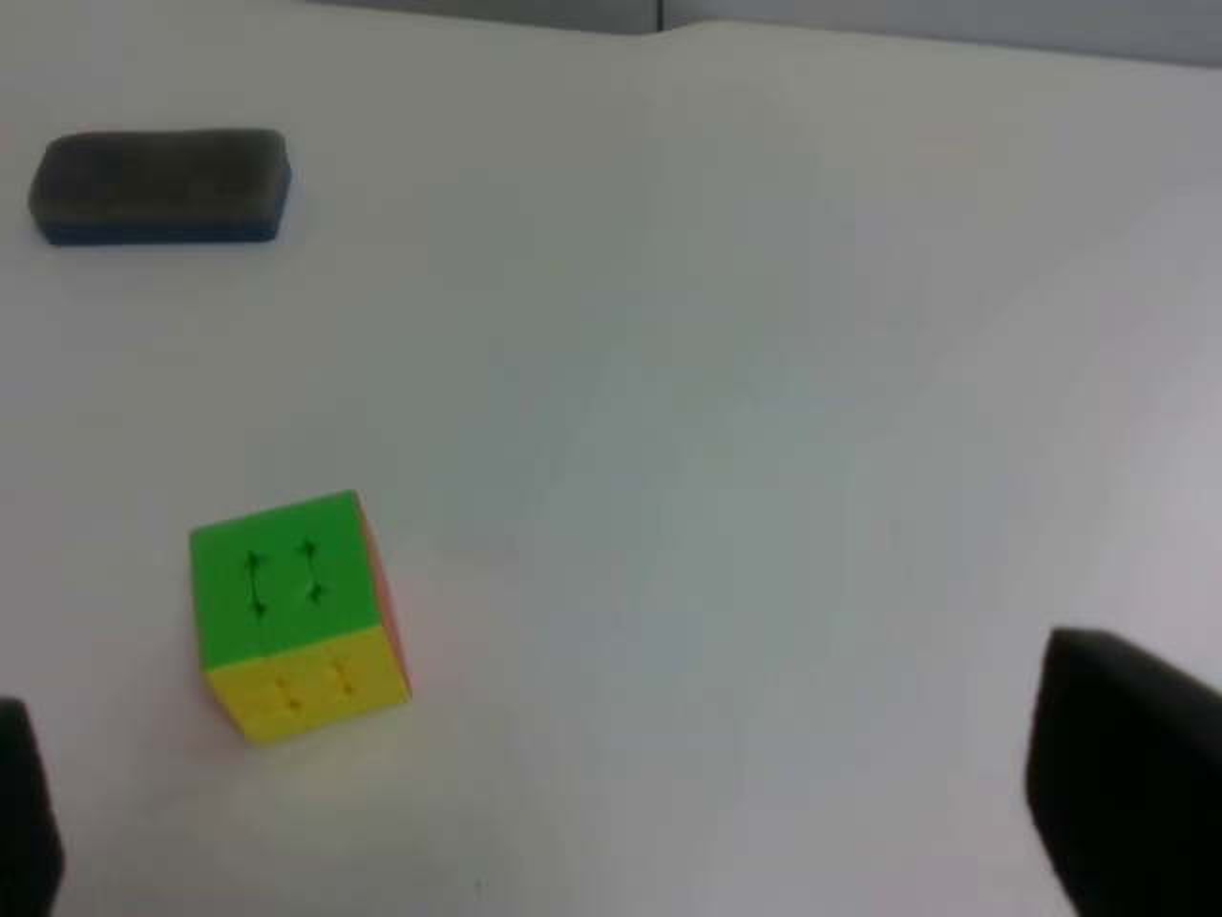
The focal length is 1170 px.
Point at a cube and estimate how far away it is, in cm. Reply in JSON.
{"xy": [296, 612], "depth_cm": 35.2}
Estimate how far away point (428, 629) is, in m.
0.414
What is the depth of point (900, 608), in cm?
41.6
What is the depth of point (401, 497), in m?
0.448
